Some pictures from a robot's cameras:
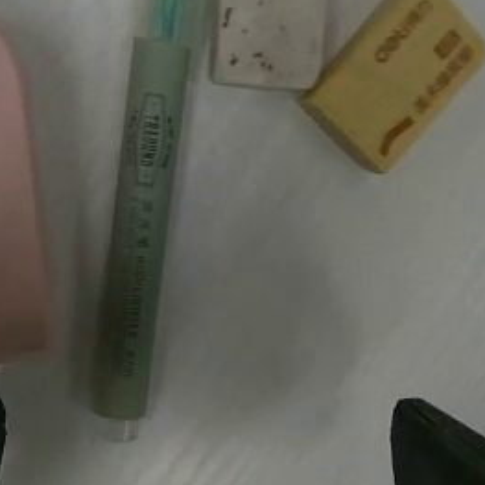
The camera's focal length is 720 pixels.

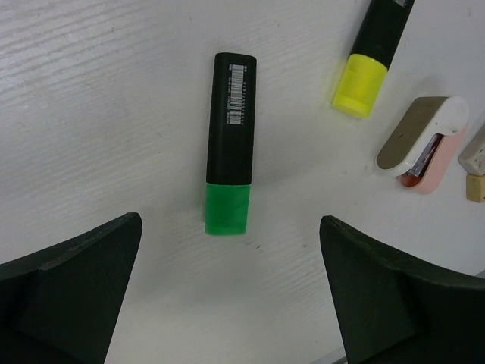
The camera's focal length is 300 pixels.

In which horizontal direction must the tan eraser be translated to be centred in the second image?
left
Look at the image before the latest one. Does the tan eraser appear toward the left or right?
right
